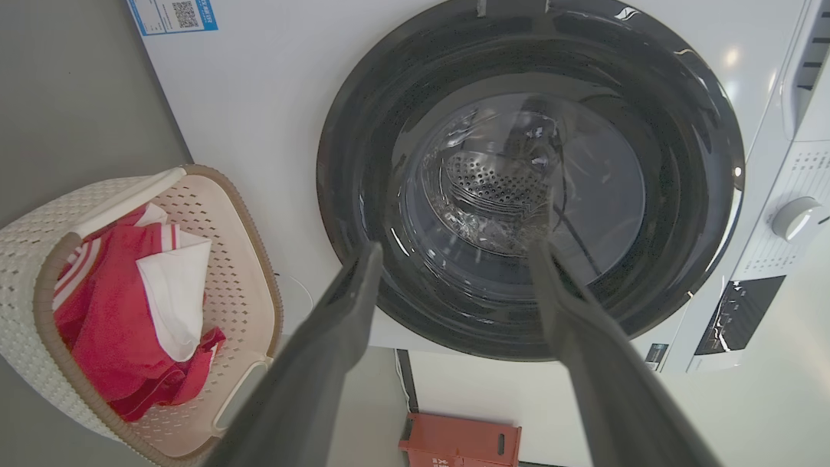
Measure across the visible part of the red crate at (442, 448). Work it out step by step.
Physical span ≈ 46.7 cm
Edge pixels: (399, 448), (518, 448)
Apparent span = 518 − 399 = 119 px
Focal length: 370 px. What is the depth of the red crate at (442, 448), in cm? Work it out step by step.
Distance = focal length × physical span / apparent span = 370 × 46.7 / 119 = 145.2 cm
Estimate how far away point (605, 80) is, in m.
0.382
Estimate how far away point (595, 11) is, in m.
0.339
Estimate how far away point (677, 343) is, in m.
0.575
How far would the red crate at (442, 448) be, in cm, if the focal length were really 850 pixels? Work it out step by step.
Distance = focal length × physical span / apparent span = 850 × 46.7 / 119 = 333.6 cm
